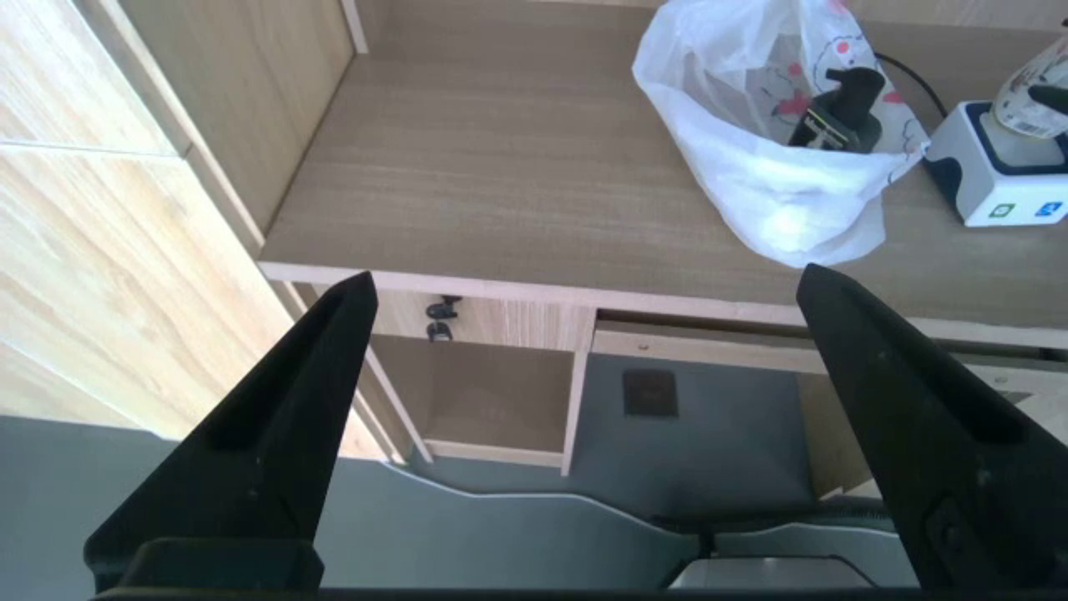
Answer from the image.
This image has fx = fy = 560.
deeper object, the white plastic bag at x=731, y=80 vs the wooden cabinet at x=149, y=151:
white plastic bag
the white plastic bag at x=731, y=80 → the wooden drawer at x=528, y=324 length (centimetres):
38.1
